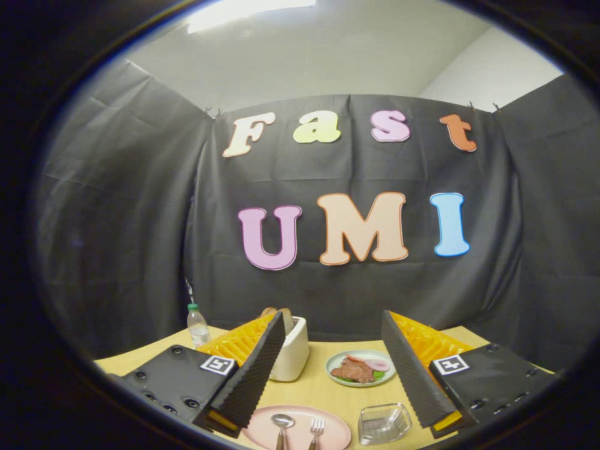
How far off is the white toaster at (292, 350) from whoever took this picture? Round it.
roughly 40 cm
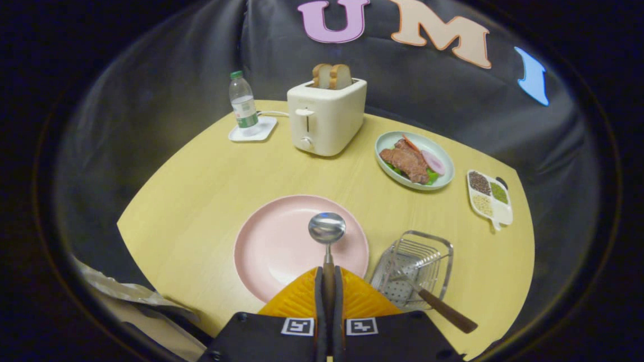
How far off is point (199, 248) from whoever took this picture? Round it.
roughly 28 cm
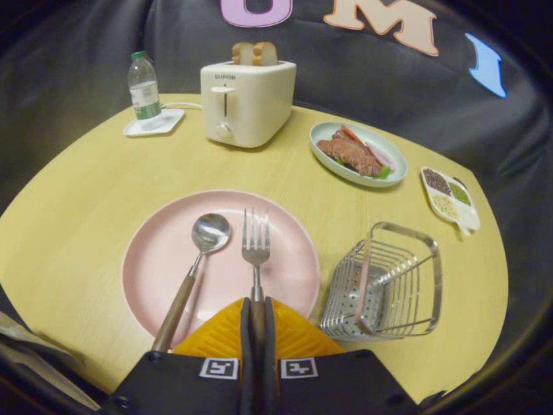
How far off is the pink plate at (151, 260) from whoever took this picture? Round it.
roughly 21 cm
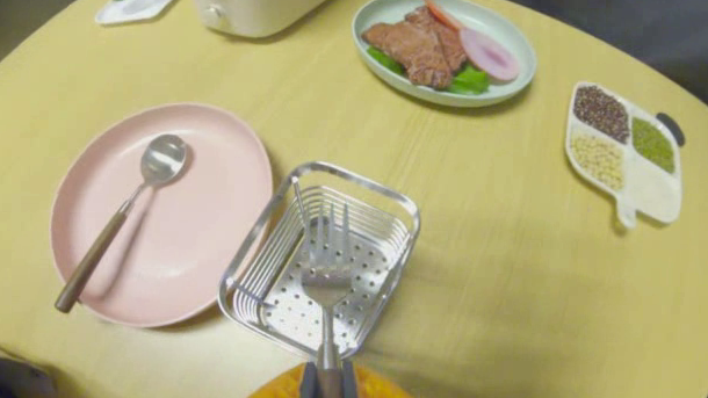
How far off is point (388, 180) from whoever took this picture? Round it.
roughly 32 cm
